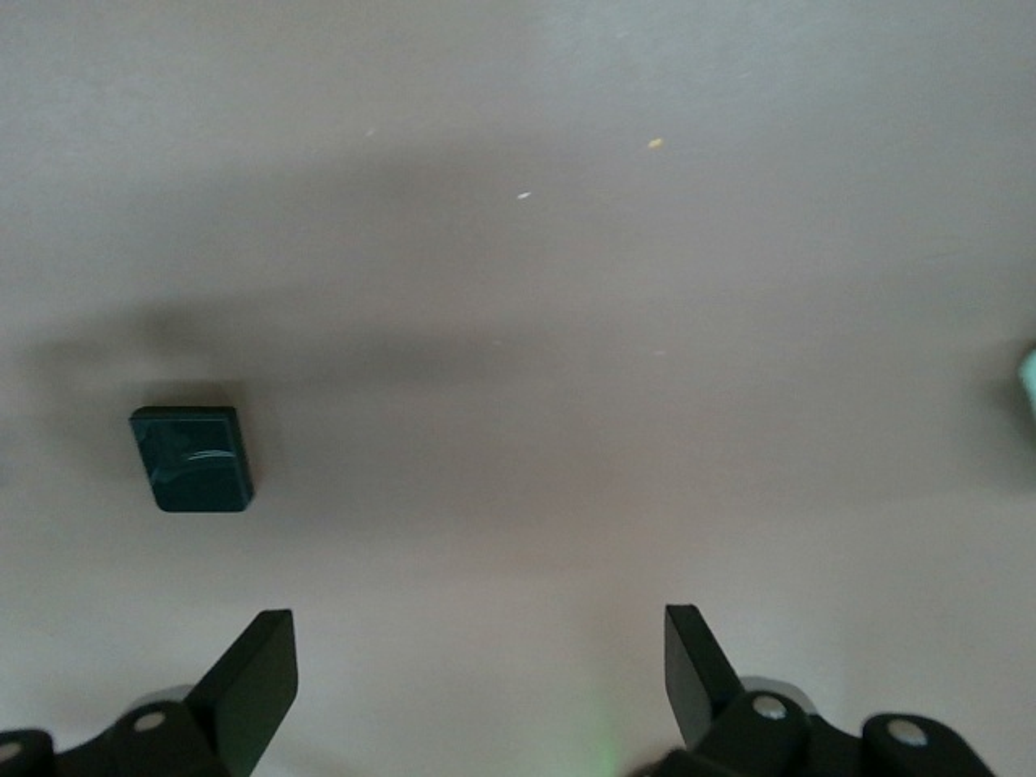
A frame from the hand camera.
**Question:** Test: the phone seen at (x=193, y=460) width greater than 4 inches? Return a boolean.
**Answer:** False

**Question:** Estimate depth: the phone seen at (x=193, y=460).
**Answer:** 45 centimetres

